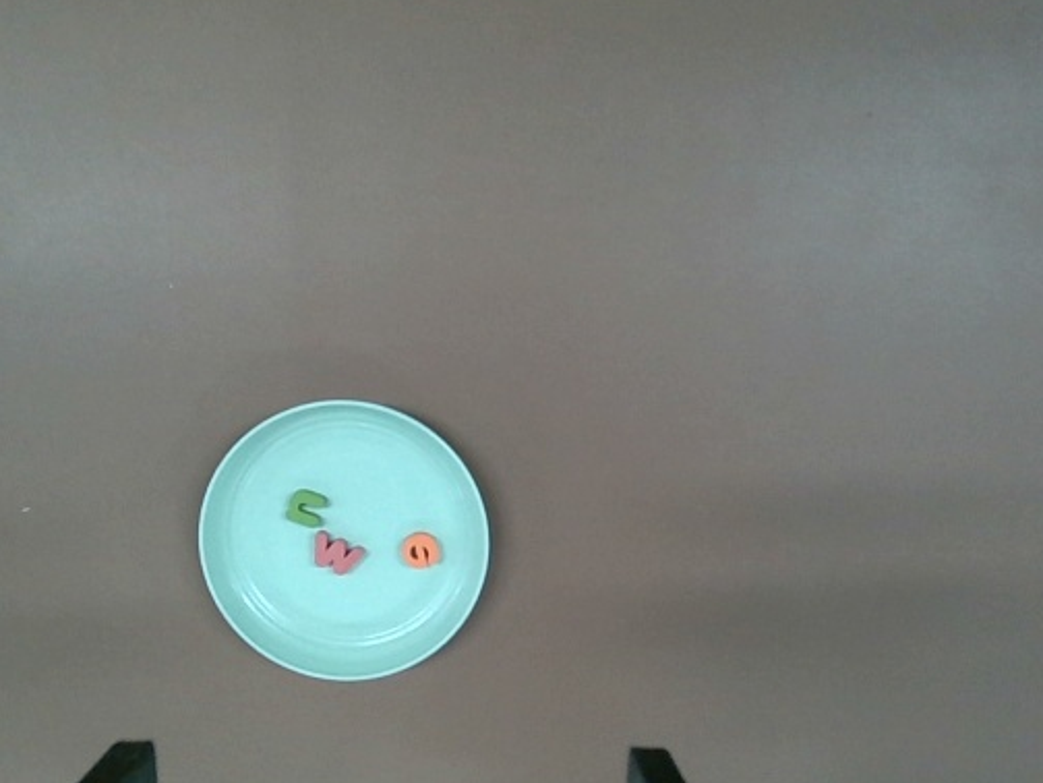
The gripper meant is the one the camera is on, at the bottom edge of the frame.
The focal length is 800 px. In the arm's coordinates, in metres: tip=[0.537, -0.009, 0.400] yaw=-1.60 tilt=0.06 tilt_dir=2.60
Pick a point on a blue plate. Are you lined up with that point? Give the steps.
Blue plate: pixel (394, 481)
Going straight down, the gripper lands at: (446, 467)
Offset right in the picture ≈ -0.036 m
Offset up in the picture ≈ -0.010 m
Picture right, in the arm's axes = (cos(yaw), sin(yaw)) = (cos(-1.60), sin(-1.60)) = (-0.029, -1.000)
Picture up, in the arm's axes = (-sin(yaw), cos(yaw)) = (1.000, -0.029)
Move = offset right × picture right + offset up × picture up = -0.036 × (-0.029, -1.000) + (-0.010) × (1.000, -0.029) = (-0.009, 0.036) m
Goal = tip + move = (0.537, -0.009) + (-0.009, 0.036) = (0.528, 0.027) m
Distance to move = √((-0.009)² + 0.036²) = 0.037 m
Lined up (within 0.02 m)? 0.037 ≥ 0.02, so no
